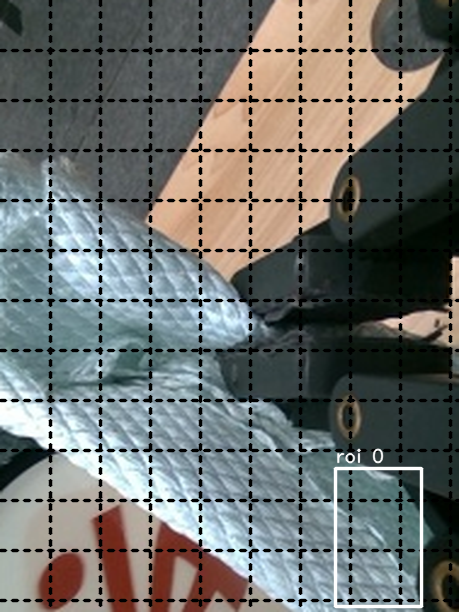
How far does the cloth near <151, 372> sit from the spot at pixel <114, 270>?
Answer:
About 19 mm apart.
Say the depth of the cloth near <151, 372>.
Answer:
93 mm or so.
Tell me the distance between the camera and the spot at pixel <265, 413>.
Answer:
I'd estimate 92 mm.
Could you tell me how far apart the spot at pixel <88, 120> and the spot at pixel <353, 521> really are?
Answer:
I'd say 1324 mm.
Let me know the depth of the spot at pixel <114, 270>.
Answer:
85 mm.
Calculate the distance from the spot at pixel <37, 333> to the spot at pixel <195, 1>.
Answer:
They're about 1211 mm apart.
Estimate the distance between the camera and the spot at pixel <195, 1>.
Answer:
Roughly 1138 mm from the viewpoint.
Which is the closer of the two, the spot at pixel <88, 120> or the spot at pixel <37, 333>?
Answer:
The spot at pixel <37, 333>, by the look of it.
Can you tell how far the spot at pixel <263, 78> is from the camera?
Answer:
I'd estimate 359 mm.
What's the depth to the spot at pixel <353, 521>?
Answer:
Close to 85 mm.
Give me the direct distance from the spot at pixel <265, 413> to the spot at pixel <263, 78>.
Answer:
Approximately 313 mm.
